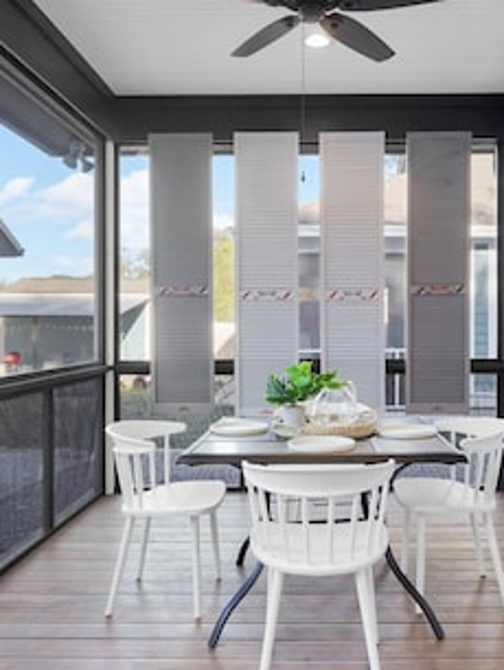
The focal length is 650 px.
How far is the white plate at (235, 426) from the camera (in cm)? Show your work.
Opposite edges: (209, 425), (268, 429)
Real size ≈ 27.5 cm
Size in the image = √((268 − 209)² + (429 − 425)²) = 59 px
Depth = focal length × real size / size in the image = 650 × 27.5 / 59 = 303.0 cm
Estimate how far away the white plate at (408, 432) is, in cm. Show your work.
Opposite edges: (378, 431), (437, 431)
Real size ≈ 27.1 cm
Size in the image = 437 − 378 = 59 px
Depth = focal length × real size / size in the image = 650 × 27.1 / 59 = 298.6 cm
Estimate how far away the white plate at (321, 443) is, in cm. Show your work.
Opposite edges: (287, 444), (355, 444)
Real size ≈ 28.6 cm
Size in the image = 355 − 287 = 68 px
Depth = focal length × real size / size in the image = 650 × 28.6 / 68 = 273.4 cm
